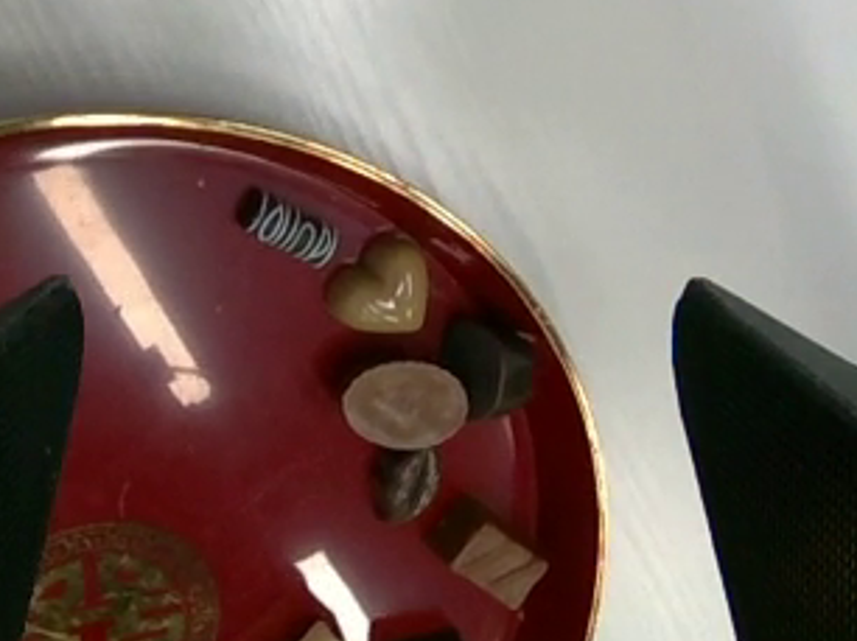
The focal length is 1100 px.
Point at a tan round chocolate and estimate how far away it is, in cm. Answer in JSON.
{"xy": [407, 407], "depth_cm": 30.2}
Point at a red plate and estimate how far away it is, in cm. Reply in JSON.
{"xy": [214, 499], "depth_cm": 30.4}
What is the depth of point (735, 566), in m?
0.125
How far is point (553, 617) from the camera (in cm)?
35.0
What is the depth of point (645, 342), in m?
0.358
